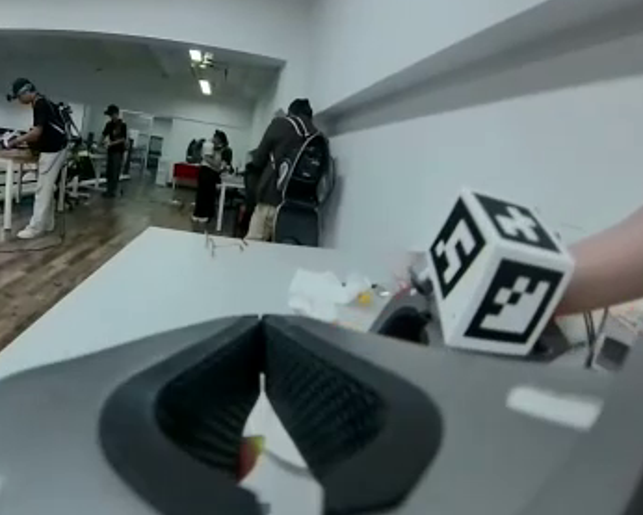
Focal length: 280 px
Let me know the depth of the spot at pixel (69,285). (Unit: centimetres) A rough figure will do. 144
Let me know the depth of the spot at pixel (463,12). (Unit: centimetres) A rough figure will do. 64
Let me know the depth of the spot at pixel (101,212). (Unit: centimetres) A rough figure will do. 289
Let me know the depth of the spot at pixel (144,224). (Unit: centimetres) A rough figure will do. 297
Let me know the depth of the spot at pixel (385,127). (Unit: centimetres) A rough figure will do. 137
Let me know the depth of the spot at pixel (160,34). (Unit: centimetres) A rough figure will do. 170
